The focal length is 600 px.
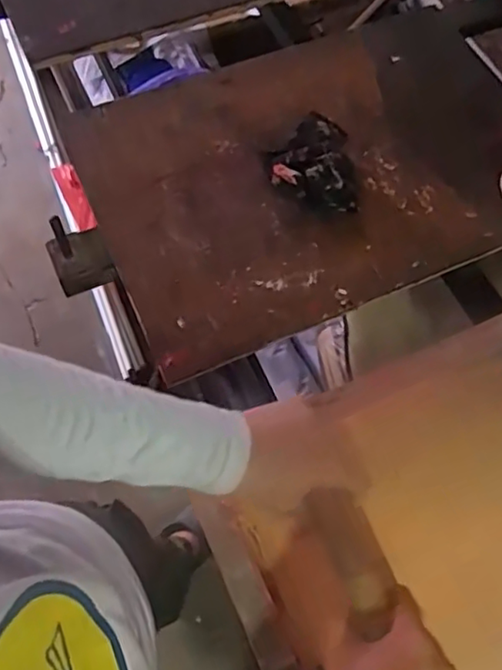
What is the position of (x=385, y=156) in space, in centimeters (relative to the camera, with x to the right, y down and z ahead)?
(17.7, -24.0, 78.9)

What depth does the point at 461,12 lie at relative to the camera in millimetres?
1074

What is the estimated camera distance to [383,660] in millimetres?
432

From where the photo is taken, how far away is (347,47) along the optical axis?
2.820ft

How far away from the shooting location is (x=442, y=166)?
31.09 inches

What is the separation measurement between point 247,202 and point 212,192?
47mm

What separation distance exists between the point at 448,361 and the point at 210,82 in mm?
483

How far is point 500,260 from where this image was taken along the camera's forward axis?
5.240ft

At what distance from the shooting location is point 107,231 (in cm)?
71.0

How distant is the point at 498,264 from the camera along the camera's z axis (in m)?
1.602

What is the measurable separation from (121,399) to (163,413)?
0.035m

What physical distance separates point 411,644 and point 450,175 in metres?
0.570

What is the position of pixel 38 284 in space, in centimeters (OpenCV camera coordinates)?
(-61.0, -14.9, 168.2)

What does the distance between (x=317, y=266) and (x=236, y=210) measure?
125 millimetres

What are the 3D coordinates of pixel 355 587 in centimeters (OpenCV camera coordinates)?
(8.8, 21.3, 53.1)

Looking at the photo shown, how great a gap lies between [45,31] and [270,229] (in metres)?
0.471

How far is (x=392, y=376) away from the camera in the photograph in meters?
0.611

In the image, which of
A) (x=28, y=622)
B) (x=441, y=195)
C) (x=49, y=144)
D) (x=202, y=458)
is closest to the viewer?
(x=28, y=622)

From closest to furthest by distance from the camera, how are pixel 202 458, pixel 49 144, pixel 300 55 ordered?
pixel 202 458 → pixel 300 55 → pixel 49 144

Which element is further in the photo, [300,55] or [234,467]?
[300,55]

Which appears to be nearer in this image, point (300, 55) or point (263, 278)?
point (263, 278)

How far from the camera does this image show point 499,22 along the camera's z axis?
1078mm

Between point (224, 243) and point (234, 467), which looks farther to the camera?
point (224, 243)
